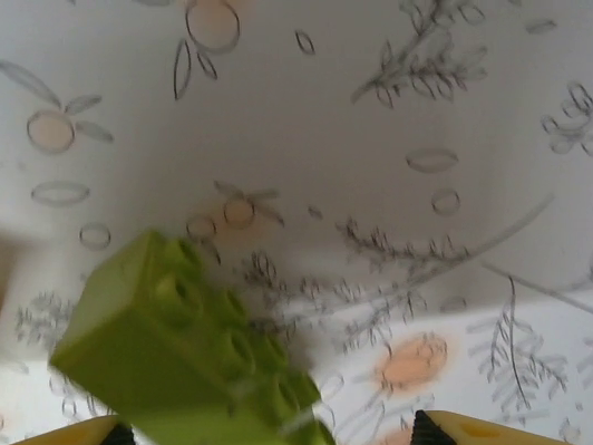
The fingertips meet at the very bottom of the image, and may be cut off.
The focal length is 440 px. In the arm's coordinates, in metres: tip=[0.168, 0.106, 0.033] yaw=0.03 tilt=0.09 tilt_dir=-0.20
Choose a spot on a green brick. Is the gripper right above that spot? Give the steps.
Green brick: at (198, 368)
Going straight down, the gripper lands at: (274, 433)
Offset right in the image ≈ -0.013 m
Offset up in the image ≈ 0.025 m
Image right, in the arm's axes = (cos(yaw), sin(yaw)) = (cos(0.03), sin(0.03)) = (1.000, 0.030)
Image up, in the arm's axes = (-sin(yaw), cos(yaw)) = (-0.030, 1.000)
Move = offset right · image right + offset up · image up = -0.013 · (1.000, 0.030) + 0.025 · (-0.030, 1.000) = (-0.014, 0.025) m
New position = tip + move = (0.168, 0.106) + (-0.014, 0.025) = (0.154, 0.131) m
Distance to move = √((-0.014)² + 0.025²) = 0.029 m
Lined up (within 0.02 m)? 0.029 ≥ 0.02, so no
